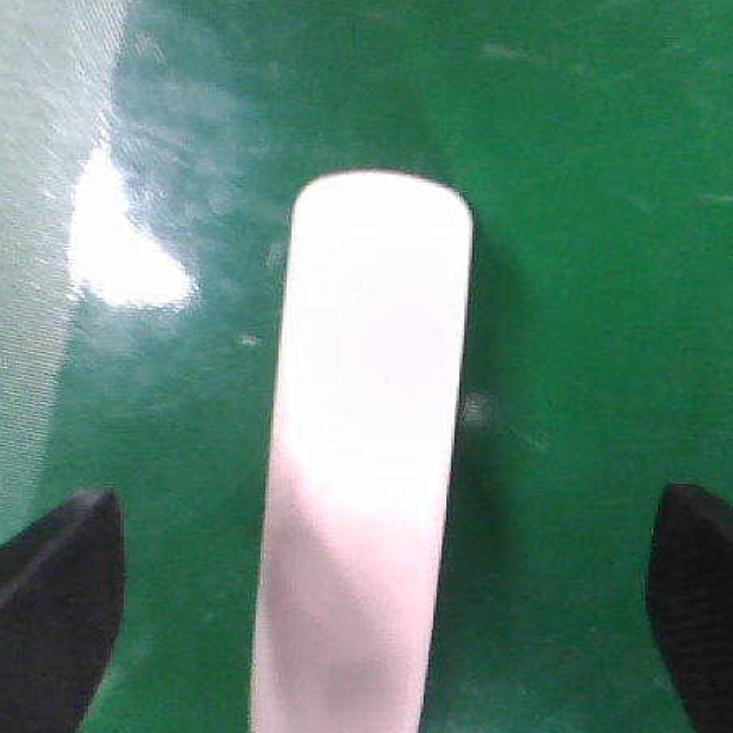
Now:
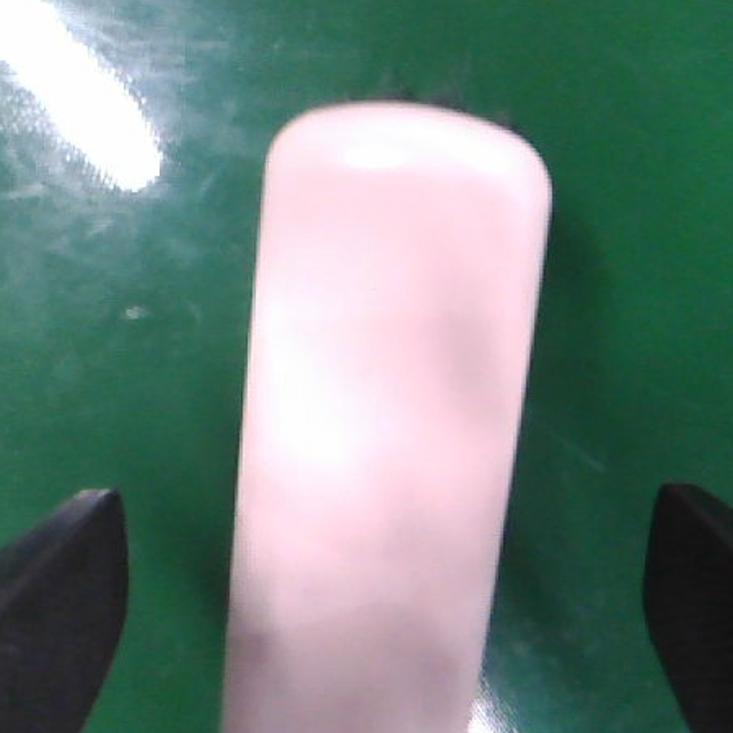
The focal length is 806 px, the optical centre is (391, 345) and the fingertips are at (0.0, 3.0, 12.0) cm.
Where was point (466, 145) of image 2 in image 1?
[416, 196]
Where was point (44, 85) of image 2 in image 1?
[140, 179]
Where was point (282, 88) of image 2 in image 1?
[304, 176]
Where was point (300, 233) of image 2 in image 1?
[313, 269]
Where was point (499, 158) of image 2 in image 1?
[437, 204]
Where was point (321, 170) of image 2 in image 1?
[326, 220]
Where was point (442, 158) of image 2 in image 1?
[401, 205]
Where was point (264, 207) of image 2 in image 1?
[289, 250]
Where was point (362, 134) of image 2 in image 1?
[350, 191]
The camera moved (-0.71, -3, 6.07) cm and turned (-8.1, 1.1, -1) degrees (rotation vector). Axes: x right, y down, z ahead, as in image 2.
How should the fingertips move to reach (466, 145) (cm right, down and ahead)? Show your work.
In image 1: (416, 196)
Lens distortion: small
Corrected for the turn = (416, 196) rotated by (8.1, -1.1, 1) degrees = (405, 75)
Disparity in y = 75 − 145 = -70 px
Pixels from centre = 75 − 345 = -270 px
Depth = (focal length × move down − pixels from centre × move ahead) ÷ disparity = (806 × (-3) − (-270) × 6.07) ÷ (-70) = (-2418 − (-1638.9)) ÷ (-70) = -779.1 ÷ (-70) = 11.1 cm
Right of the camera = (x − centre x) × depth ÷ focal length = (466 − 391) × 11.1 ÷ 806 = 1.0 cm
Down from the camera = (y − centre y) × depth ÷ focal length = (145 − 345) × 11.1 ÷ 806 = -2.8 cm
From the fingertips = (right, down, depth) − fingertips = (1.0, -2.8, 11.1) − (0.0, 3.0, 12.0) = (1.0, -5.8, -0.9) cm
Would closing now pinch that exact spot? no
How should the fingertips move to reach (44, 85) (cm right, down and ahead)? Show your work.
In image 1: (140, 179)
Lens distortion: small
Corrected for the turn = (140, 179) rotated by (8.1, -1.1, 1) degrees = (116, 50)
Disparity in x = 116 − 44 = 72 px
Pixels from centre = 116 − 391 = -275 px
Depth = (focal length × move right − pixels from centre × move ahead) ÷ disparity = (806 × (-0.71) − (-275) × 6.07) ÷ 72 = (-572.26 − (-1669.25)) ÷ 72 = 1096.99 ÷ 72 = 15.2 cm
Right of the camera = (x − centre x) × depth ÷ focal length = (44 − 391) × 15.2 ÷ 806 = -6.5 cm
Down from the camera = (y − centre y) × depth ÷ focal length = (85 − 345) × 15.2 ÷ 806 = -4.9 cm
From the fingertips = (right, down, depth) − fingertips = (-6.5, -4.9, 15.2) − (0.0, 3.0, 12.0) = (-6.5, -7.9, 3.2) cm
Would closing now pinch that exact spot? no
